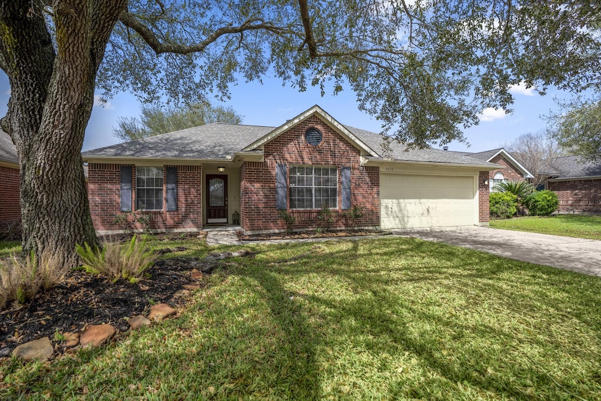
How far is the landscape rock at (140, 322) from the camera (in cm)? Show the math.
Edges: (129, 328), (150, 320)
Physical size ≈ 25.7 cm
Size in pixels = sqrt((150 - 129)^2 + (328 - 320)^2) = 22 px
Focal length ≈ 270 px
Depth = focal length * physical size / size in pixels = 270 * 25.7 / 22 = 315.4 cm
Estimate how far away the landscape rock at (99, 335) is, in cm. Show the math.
Edges: (80, 337), (115, 332)
Physical size ≈ 37.4 cm
Size in pixels = sqrt((115 - 80)^2 + (337 - 332)^2) = 35 px
Depth = focal length * physical size / size in pixels = 270 * 37.4 / 35 = 288.5 cm
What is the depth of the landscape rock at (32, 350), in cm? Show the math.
Edges: (12, 356), (51, 344)
Physical size ≈ 38.9 cm
Size in pixels = sqrt((51 - 12)^2 + (356 - 344)^2) = 41 px
Depth = focal length * physical size / size in pixels = 270 * 38.9 / 41 = 256.2 cm
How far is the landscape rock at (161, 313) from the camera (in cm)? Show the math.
Edges: (148, 319), (174, 308)
Physical size ≈ 34.0 cm
Size in pixels = sqrt((174 - 148)^2 + (319 - 308)^2) = 28 px
Depth = focal length * physical size / size in pixels = 270 * 34.0 / 28 = 327.9 cm
